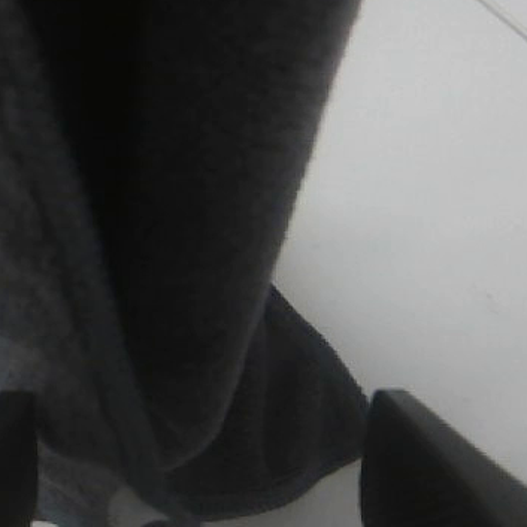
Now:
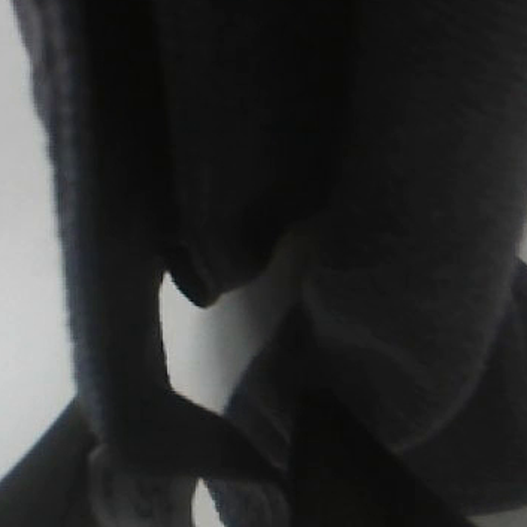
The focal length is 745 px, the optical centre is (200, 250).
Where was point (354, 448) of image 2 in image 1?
on the gripper
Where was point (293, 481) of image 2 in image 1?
on the gripper
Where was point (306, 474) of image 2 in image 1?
on the gripper
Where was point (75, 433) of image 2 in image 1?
on the gripper
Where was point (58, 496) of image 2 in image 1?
on the gripper
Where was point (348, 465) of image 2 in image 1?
on the gripper
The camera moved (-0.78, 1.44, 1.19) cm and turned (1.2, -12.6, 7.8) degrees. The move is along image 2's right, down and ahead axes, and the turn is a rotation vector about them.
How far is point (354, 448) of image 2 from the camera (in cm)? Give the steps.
Same point in image 1: it moves with the camera, so can't triangulate
Depth ~ 9.6 cm
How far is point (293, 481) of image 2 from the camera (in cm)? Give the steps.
Same point in image 1: it moves with the camera, so can't triangulate
Depth ~ 11.6 cm
